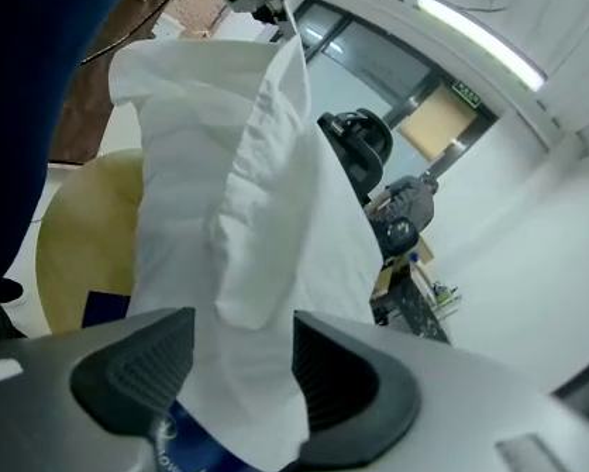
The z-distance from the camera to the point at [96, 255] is 0.7 feet.
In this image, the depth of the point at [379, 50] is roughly 7.5 feet.
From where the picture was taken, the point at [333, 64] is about 8.5 feet away.
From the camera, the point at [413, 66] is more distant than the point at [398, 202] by 2.0 feet.
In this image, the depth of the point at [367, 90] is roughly 8.2 feet.
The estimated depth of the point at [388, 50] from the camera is 7.4 feet.
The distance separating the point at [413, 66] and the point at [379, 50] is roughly 1.8 feet.
